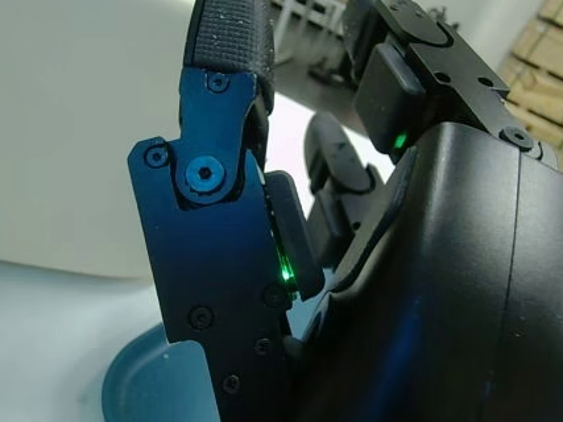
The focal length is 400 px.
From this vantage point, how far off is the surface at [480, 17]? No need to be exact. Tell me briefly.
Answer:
Roughly 305 cm.
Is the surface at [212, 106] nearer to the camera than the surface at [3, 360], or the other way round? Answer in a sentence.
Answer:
The surface at [212, 106] is in front.
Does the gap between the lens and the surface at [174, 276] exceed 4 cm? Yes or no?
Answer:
Yes.
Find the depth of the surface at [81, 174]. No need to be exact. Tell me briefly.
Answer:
Approximately 20 cm.
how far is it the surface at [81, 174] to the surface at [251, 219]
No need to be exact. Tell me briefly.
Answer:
About 15 cm apart.
